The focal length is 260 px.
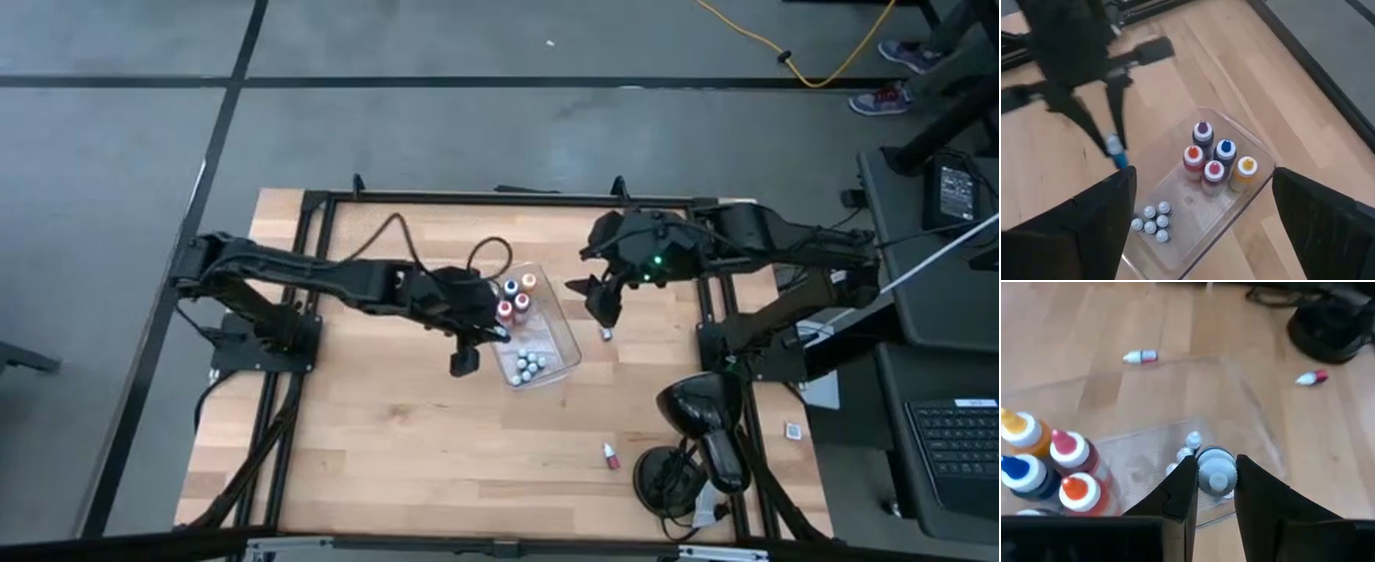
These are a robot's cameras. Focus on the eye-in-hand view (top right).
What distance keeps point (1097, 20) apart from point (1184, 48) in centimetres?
40.2

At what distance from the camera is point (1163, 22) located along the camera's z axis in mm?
614

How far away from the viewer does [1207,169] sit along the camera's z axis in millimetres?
371

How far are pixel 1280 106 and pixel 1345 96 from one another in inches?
4.90

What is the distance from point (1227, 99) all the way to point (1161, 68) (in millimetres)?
163

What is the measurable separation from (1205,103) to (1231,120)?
0.203ft

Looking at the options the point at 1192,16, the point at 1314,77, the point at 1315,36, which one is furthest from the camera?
the point at 1315,36

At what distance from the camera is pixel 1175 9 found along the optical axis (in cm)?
62.9

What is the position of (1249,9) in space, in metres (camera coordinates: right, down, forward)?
(0.148, -0.314, 0.613)

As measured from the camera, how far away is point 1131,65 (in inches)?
9.50

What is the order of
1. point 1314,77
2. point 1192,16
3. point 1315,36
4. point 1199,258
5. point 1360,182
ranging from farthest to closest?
point 1315,36
point 1192,16
point 1314,77
point 1360,182
point 1199,258

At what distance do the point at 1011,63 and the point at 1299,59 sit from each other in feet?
2.119

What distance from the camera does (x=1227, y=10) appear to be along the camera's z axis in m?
0.616

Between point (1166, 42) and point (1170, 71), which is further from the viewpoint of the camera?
point (1170, 71)

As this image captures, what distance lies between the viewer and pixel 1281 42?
565 mm

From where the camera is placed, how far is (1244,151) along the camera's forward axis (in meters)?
0.468

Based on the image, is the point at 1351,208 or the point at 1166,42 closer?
the point at 1351,208

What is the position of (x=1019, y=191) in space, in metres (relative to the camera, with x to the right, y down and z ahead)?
(-0.312, 0.096, 0.462)

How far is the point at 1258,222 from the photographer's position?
41.7cm

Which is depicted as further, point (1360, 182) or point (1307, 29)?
point (1307, 29)

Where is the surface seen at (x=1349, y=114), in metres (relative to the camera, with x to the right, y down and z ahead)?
(0.301, -0.047, 0.477)

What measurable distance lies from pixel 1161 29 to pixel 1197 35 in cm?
9.0

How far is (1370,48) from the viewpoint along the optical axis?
158.0 cm
